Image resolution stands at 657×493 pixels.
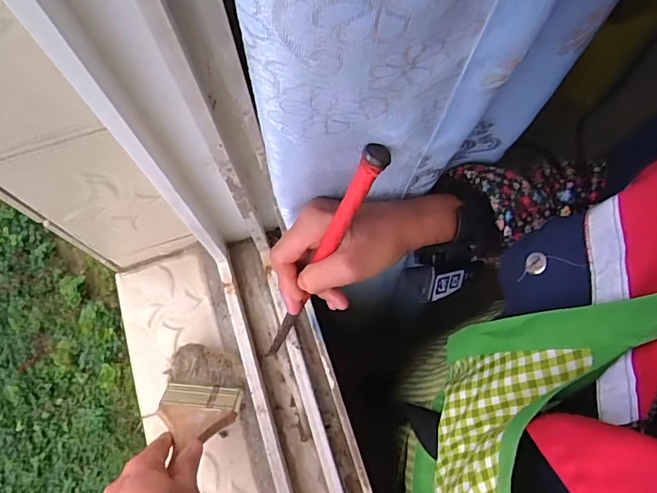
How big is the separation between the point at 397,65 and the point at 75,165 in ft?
0.816

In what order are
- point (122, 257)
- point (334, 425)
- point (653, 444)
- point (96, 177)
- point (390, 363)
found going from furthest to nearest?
point (390, 363) → point (122, 257) → point (334, 425) → point (96, 177) → point (653, 444)

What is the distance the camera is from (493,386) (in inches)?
11.66

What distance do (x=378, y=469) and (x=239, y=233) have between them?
3.563ft

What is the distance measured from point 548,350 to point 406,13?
0.195 metres

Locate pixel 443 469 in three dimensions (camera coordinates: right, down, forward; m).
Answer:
(0.076, 0.147, 0.322)

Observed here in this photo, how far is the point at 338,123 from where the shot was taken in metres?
0.264

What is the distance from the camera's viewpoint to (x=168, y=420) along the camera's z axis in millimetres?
429

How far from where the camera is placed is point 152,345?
1.654 feet

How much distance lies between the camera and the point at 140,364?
1.626 feet

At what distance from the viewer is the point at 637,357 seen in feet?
0.781

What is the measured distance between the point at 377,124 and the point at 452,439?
8.05 inches

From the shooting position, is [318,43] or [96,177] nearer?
[318,43]

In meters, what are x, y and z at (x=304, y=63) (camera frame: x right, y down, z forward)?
(-0.010, -0.078, 0.208)

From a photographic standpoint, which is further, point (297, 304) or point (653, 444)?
point (297, 304)

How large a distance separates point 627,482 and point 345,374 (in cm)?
120.5

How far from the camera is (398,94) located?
0.242 metres

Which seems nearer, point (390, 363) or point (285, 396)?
point (285, 396)

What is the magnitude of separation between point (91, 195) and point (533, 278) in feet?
1.077

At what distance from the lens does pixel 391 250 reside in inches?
14.05

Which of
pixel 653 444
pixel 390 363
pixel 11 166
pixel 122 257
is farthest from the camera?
pixel 390 363

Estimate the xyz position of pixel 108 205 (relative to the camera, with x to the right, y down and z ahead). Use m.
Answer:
(-0.183, -0.034, 0.407)

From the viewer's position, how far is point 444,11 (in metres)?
0.191
